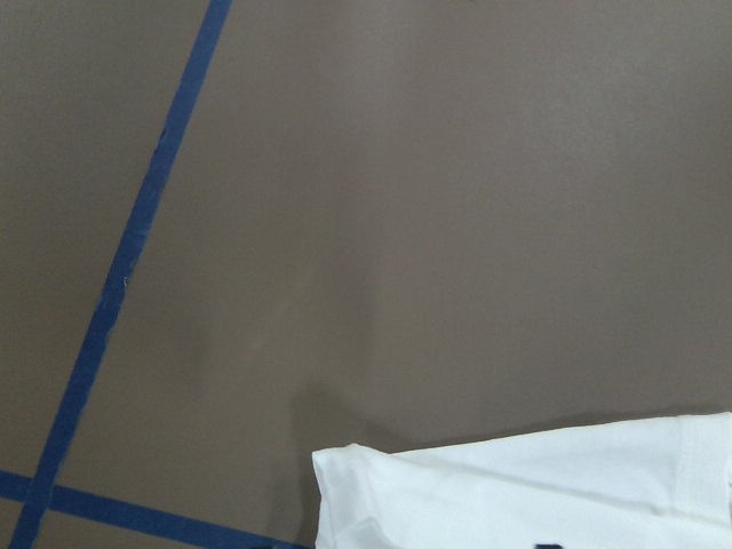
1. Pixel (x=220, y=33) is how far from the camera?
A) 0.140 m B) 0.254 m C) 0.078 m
B
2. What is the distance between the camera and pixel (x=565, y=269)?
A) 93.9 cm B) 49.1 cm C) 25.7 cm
C
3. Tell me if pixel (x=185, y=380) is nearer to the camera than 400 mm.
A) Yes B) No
A
